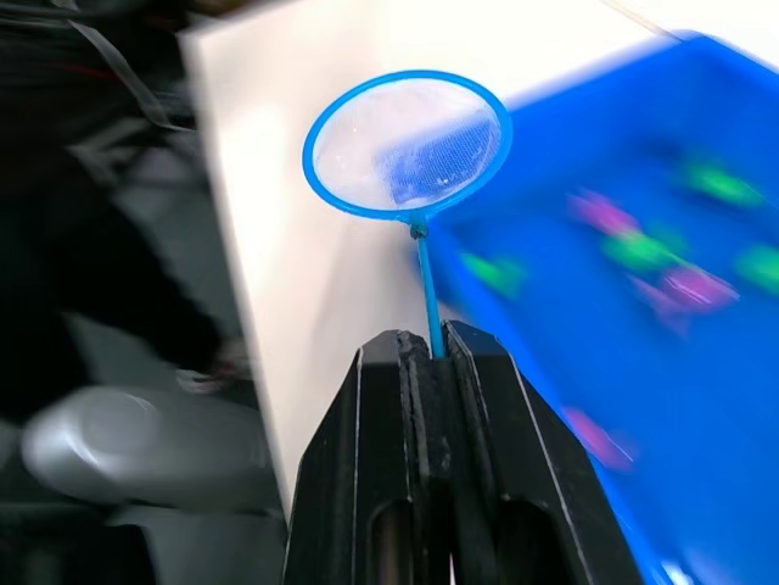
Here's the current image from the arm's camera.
Question: From the camera, how far is the pink fish at pixel (x=590, y=207)?
(A) 28.7 cm
(B) 103.6 cm
(C) 54.6 cm
Answer: A

Question: What is the length of the pink fish at pixel (x=590, y=207) at its widest or tallest, whichever is longer?
(A) 2.4 cm
(B) 4.2 cm
Answer: B

